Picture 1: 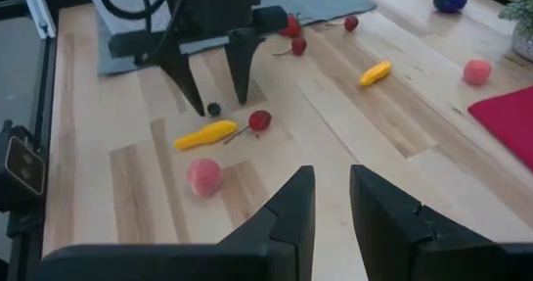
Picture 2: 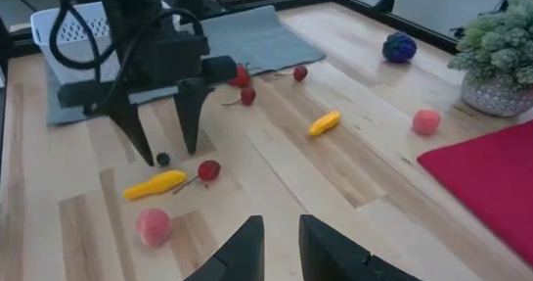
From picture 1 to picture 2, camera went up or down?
up

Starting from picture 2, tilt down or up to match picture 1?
down

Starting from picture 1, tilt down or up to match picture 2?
up

